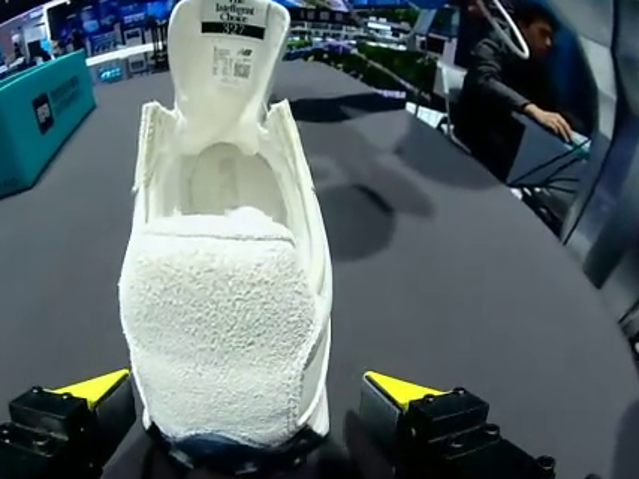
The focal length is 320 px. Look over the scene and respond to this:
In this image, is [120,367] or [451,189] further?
[451,189]

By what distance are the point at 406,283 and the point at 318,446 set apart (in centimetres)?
12.9

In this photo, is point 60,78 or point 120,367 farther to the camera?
point 60,78

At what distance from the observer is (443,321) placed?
0.652 feet

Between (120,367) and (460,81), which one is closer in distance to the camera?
(120,367)

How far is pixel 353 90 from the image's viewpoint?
61.8 centimetres

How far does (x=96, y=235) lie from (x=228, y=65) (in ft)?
0.595

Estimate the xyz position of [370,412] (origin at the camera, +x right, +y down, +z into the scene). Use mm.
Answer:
(20, 59, 98)

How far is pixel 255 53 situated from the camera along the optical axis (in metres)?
0.157

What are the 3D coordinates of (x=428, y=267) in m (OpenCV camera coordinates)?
(0.086, 0.020, 0.237)

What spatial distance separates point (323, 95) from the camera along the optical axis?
567 millimetres

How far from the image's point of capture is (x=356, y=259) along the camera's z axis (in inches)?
9.18

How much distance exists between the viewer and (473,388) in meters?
0.162

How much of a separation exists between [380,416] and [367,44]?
106.90 inches

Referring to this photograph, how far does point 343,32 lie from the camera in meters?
2.225

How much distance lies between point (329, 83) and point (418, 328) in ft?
2.021

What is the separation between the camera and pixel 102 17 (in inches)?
140.32

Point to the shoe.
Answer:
(229, 282)
